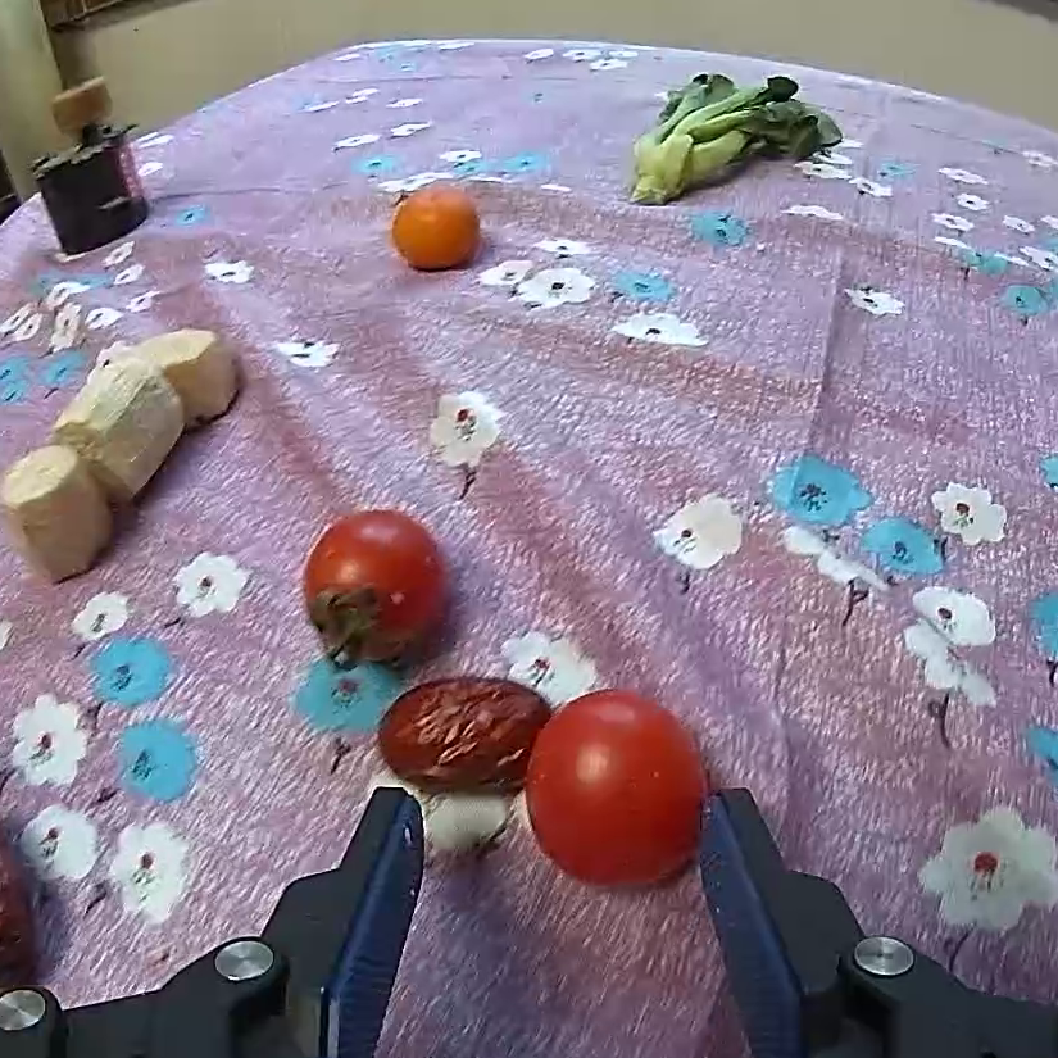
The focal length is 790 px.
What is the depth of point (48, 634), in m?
0.175
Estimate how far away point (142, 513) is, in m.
0.200
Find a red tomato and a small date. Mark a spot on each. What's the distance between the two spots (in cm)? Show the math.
Red tomato: at (617, 788), depth ≈ 11.7 cm
Small date: at (466, 732), depth ≈ 13.6 cm
Offset in the image plane ≈ 2.6 cm
Depth offset = 13.6 − 11.7 = 1.9 cm
Total distance = √(offset in the image plane² + depth offset²) = √(2.6² + 1.9²) = 3.2 cm
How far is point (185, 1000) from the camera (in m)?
0.068
